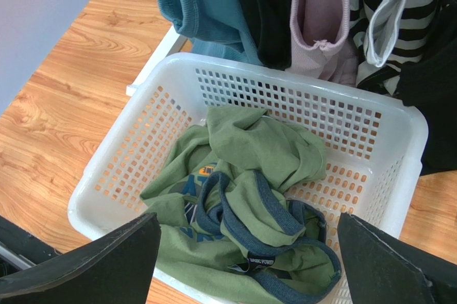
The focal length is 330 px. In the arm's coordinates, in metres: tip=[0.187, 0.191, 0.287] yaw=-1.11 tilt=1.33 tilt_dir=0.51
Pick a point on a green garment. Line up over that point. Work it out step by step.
Green garment: at (250, 155)
Where the gripper would land: (299, 288)
Offset right in the picture ≈ -0.042 m
Offset up in the picture ≈ 0.141 m
Picture right, in the arm's axes = (cos(yaw), sin(yaw)) = (cos(-1.11), sin(-1.11)) = (0.445, -0.896)
Picture up, in the arm's axes = (-sin(yaw), cos(yaw)) = (0.896, 0.445)
Move = offset right · picture right + offset up · picture up = -0.042 · (0.445, -0.896) + 0.141 · (0.896, 0.445) = (0.108, 0.100) m
Goal = tip + move = (0.187, 0.191) + (0.108, 0.100) = (0.295, 0.291) m
Distance to move = √(0.108² + 0.100²) = 0.147 m
Lined up already (within 0.02 m)? 0.147 ≥ 0.02, so no
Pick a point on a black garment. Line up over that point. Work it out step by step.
Black garment: at (449, 84)
Where the gripper would land: (299, 288)
Offset right in the picture ≈ 0.138 m
Offset up in the picture ≈ 0.129 m
Picture right, in the arm's axes = (cos(yaw), sin(yaw)) = (cos(-1.11), sin(-1.11)) = (0.445, -0.896)
Picture up, in the arm's axes = (-sin(yaw), cos(yaw)) = (0.896, 0.445)
Move = offset right · picture right + offset up · picture up = 0.138 · (0.445, -0.896) + 0.129 · (0.896, 0.445) = (0.177, -0.066) m
Goal = tip + move = (0.187, 0.191) + (0.177, -0.066) = (0.364, 0.125) m
Distance to move = √(0.177² + (-0.066)²) = 0.189 m
Lined up already (within 0.02 m)? 0.189 ≥ 0.02, so no
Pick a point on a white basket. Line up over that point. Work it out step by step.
White basket: at (371, 130)
Where the gripper would land: (299, 288)
Offset right in the picture ≈ 0.095 m
Offset up in the picture ≈ 0.168 m
Picture right, in the arm's axes = (cos(yaw), sin(yaw)) = (cos(-1.11), sin(-1.11)) = (0.445, -0.896)
Picture up, in the arm's axes = (-sin(yaw), cos(yaw)) = (0.896, 0.445)
Move = offset right · picture right + offset up · picture up = 0.095 · (0.445, -0.896) + 0.168 · (0.896, 0.445) = (0.193, -0.010) m
Goal = tip + move = (0.187, 0.191) + (0.193, -0.010) = (0.380, 0.181) m
Distance to move = √(0.193² + (-0.010)²) = 0.193 m
Lined up already (within 0.02 m)? 0.193 ≥ 0.02, so no
